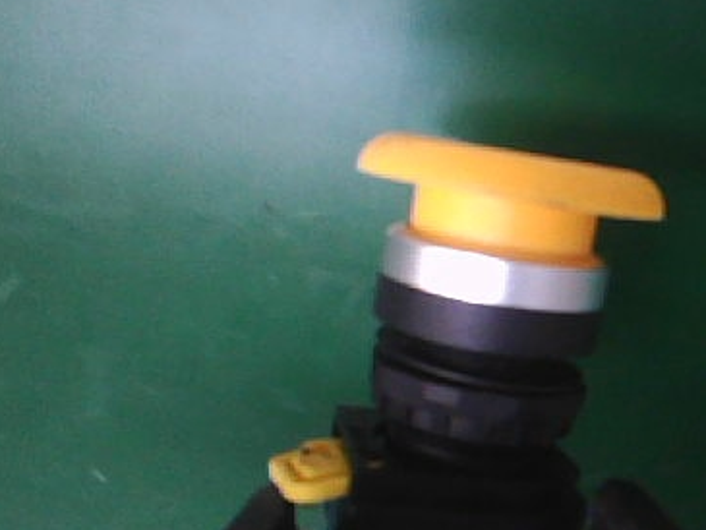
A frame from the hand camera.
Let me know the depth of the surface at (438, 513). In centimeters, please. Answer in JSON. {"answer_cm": 10}
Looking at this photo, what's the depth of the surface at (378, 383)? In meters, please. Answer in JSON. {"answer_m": 0.11}
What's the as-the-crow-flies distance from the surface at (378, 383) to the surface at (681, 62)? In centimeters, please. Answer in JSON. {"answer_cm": 8}
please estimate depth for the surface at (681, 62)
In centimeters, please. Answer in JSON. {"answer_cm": 15}
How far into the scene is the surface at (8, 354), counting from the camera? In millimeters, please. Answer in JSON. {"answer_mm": 187}
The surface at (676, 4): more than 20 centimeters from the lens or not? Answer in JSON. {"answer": false}
